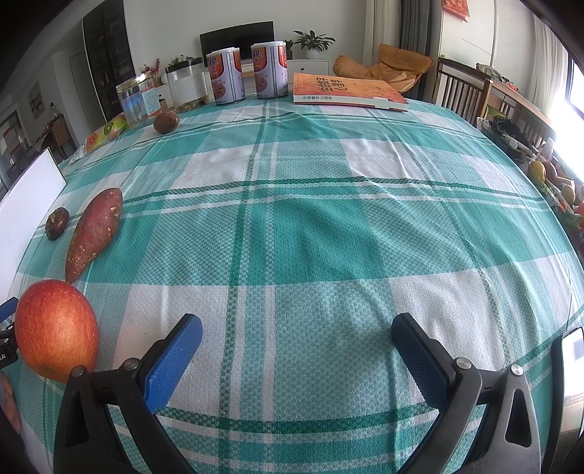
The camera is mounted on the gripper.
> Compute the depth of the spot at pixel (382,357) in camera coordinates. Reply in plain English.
The spot at pixel (382,357) sits 98 mm from the camera.
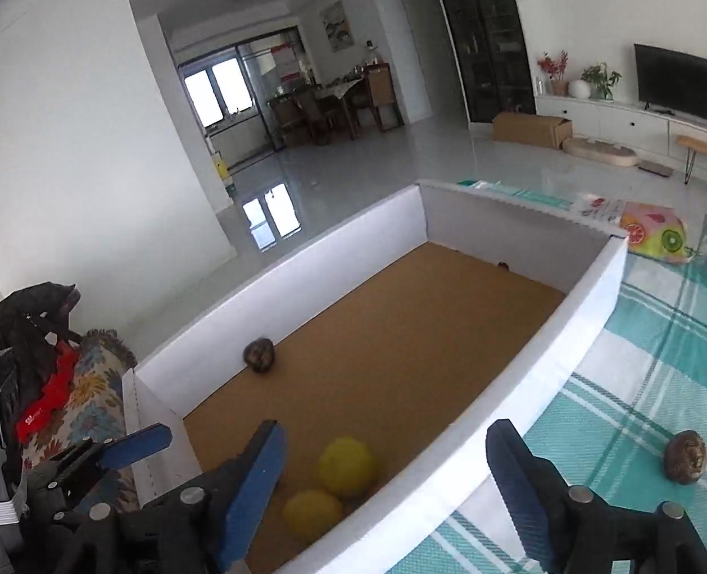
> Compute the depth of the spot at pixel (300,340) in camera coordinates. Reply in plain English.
The spot at pixel (300,340) sits 424 mm from the camera.
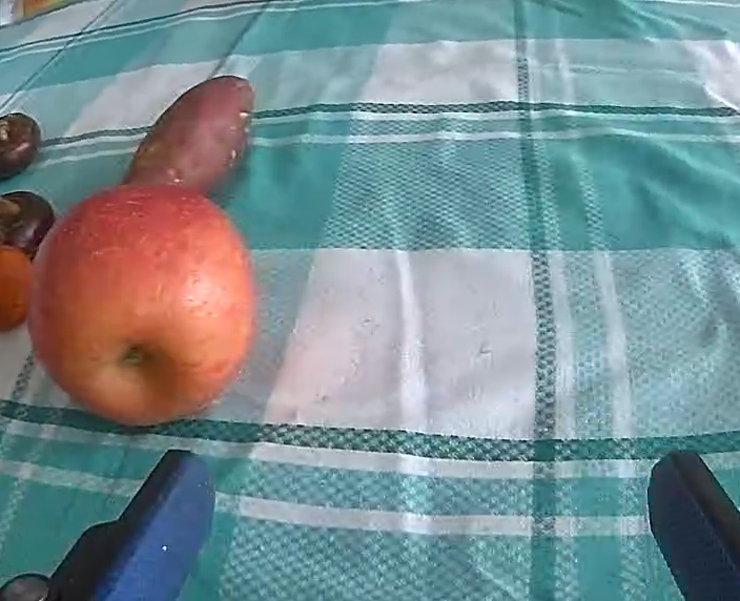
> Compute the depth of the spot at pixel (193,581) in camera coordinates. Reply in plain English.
The spot at pixel (193,581) sits 150 mm from the camera.
